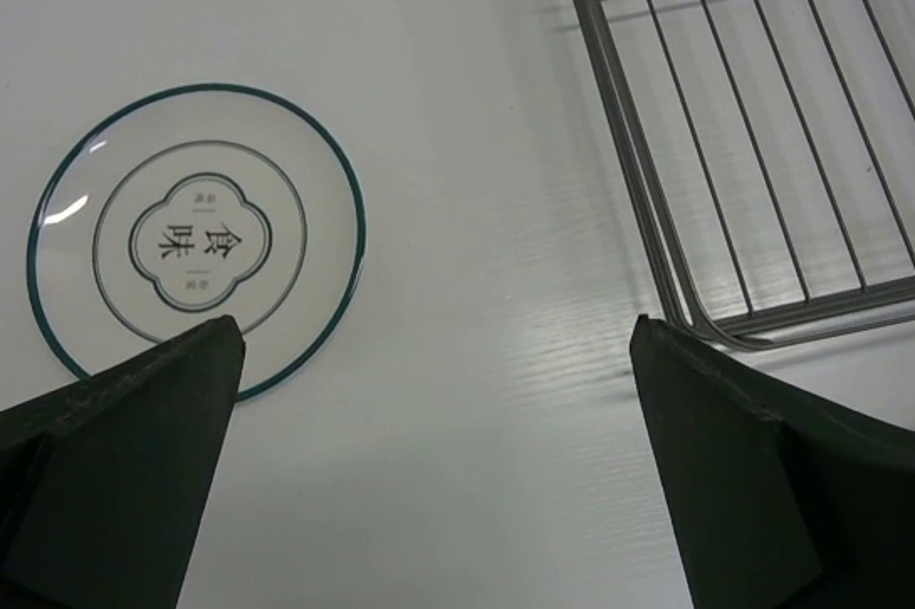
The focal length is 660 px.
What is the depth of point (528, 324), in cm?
35.1
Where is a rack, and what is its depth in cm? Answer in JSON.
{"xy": [786, 31], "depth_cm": 39.3}
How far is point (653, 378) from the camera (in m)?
0.13
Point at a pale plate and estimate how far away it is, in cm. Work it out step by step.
Position in the image: (209, 203)
Opposite edges: (35, 213), (361, 259)
Size in pixels = sqrt((361 - 35)**2 + (259 - 213)**2) = 329 px
True size ~ 18.9 cm
Distance from the camera = focal length * true size / size in pixels = 660 * 18.9 / 329 = 37.9 cm
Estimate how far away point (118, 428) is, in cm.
9.6
